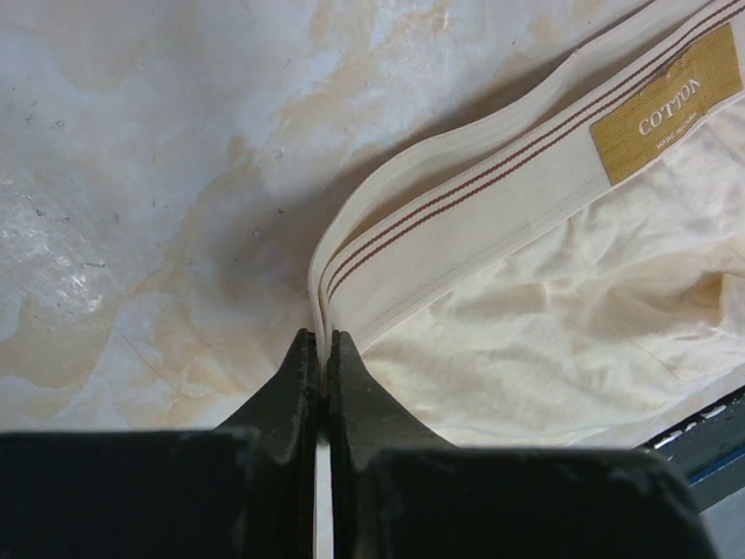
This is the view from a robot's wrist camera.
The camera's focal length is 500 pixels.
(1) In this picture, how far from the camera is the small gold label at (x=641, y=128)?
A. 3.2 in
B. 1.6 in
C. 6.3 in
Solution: C
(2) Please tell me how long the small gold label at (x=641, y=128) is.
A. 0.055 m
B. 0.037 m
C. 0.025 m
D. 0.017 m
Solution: A
